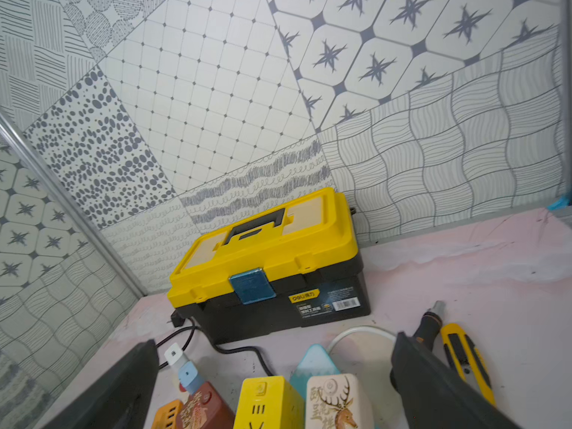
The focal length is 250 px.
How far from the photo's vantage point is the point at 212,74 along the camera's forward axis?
0.516 m

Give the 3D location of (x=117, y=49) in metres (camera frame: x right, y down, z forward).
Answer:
(-0.375, -0.342, 0.530)

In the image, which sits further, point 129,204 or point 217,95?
point 129,204

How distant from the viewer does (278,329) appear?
1.587 feet

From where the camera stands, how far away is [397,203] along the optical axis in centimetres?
56.5

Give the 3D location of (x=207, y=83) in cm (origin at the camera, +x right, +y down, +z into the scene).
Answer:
(-16.9, -26.4, 52.7)

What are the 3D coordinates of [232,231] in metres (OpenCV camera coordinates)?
(-0.113, 0.032, 0.521)

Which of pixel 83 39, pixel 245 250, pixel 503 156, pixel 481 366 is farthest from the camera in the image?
pixel 83 39

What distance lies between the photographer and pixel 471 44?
0.419 m

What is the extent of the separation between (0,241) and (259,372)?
751 mm

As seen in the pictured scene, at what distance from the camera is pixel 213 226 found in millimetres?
707

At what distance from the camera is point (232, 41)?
1.575ft

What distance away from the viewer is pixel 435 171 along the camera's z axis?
0.520 metres

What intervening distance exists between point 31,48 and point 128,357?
2.814 ft

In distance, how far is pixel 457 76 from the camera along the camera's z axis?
442mm

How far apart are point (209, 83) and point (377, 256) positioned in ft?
1.639

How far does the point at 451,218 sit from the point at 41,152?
1116 millimetres

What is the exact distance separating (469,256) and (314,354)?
0.315m

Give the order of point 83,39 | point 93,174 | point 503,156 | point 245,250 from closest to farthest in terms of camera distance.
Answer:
point 245,250 < point 503,156 < point 83,39 < point 93,174

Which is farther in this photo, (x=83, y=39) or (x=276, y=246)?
(x=83, y=39)

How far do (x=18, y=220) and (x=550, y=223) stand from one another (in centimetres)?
120.8

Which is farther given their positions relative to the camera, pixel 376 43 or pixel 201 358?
pixel 201 358

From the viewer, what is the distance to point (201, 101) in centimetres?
54.8
